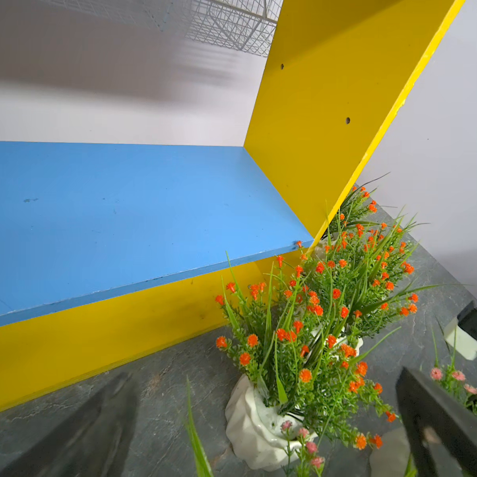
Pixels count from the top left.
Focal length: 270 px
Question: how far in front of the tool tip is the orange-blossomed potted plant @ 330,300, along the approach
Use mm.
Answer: 147 mm.

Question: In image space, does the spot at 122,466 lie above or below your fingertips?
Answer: Below.

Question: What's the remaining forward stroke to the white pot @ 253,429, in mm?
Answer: 80 mm.

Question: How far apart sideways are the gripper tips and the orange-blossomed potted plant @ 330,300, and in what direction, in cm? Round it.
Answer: Right by 7 cm.

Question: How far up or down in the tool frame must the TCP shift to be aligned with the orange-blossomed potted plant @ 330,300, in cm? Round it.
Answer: Down by 9 cm.

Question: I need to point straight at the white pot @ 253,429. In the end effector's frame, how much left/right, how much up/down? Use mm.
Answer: Left by 9 mm, down by 170 mm.

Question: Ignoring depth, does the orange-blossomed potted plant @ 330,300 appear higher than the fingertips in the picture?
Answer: Yes.

